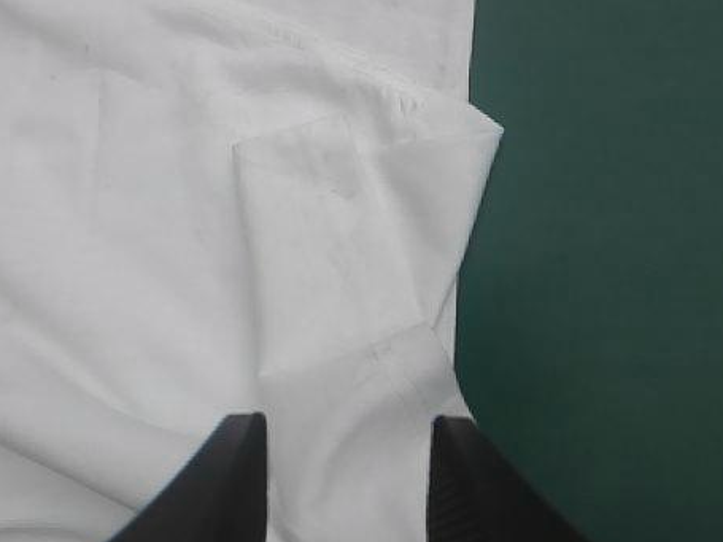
Q1. From the camera, how far is pixel 159,514 (centimeters)?
A1. 8.8

Q2. Has pixel 487,445 got more than 6 centimetres of space between it and the camera? Answer yes or no.
A2. yes

Q3. From the camera, how far is the T-shirt near 70,239 (centimeters)?
A3. 31.8

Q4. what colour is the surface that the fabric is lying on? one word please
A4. green

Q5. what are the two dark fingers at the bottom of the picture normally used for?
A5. they're gripper fingers, used for grasping and picking things up.

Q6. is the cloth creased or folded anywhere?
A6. yes, it has folds and creases

Q7. From this vantage point, how far off is pixel 577,274 (centimeters)?
A7. 29.8

